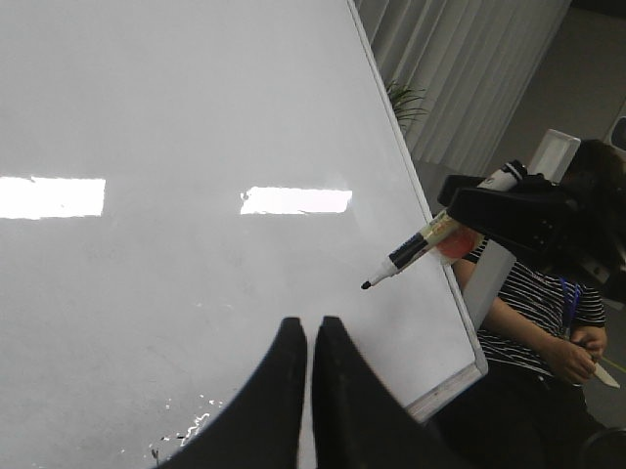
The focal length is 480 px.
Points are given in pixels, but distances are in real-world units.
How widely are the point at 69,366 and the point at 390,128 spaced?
49.4 centimetres

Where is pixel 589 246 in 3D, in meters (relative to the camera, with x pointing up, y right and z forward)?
(-0.020, 0.169, 0.299)

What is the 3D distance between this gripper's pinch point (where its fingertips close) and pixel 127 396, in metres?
0.183

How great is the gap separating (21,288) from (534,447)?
107.8 cm

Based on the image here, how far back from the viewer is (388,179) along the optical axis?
58.5 cm

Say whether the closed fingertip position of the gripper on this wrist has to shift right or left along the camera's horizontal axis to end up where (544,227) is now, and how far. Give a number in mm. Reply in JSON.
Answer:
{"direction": "right", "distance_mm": 144}

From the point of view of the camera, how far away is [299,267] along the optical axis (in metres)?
0.398

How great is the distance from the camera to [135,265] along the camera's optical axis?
28.6 cm

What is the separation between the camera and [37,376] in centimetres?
23.0

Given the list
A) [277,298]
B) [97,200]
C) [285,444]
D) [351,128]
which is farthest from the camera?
[351,128]

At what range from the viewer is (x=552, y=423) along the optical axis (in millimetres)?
1081

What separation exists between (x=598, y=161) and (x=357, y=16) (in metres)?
0.453

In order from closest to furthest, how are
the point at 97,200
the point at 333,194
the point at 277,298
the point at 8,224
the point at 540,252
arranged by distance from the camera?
the point at 8,224 → the point at 97,200 → the point at 540,252 → the point at 277,298 → the point at 333,194

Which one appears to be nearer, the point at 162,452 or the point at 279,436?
the point at 279,436

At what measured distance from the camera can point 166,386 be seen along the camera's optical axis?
0.275 meters

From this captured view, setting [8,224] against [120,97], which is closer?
[8,224]

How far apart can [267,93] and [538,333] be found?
978mm

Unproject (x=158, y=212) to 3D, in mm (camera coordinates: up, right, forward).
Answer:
(1, -100, 311)

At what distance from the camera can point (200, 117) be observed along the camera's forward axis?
368mm

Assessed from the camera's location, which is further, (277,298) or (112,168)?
(277,298)

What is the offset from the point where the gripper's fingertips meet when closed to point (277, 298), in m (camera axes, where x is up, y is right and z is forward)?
(-0.031, -0.027, 0.250)

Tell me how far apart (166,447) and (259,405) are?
0.223m

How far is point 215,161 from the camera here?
0.365 metres

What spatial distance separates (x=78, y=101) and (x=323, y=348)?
0.263m

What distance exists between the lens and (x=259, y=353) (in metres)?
0.334

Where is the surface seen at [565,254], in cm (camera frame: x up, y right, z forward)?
(-2.5, 15.7, 30.4)

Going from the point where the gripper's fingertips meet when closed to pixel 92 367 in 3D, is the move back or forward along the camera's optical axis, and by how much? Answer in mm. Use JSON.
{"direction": "forward", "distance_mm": 133}
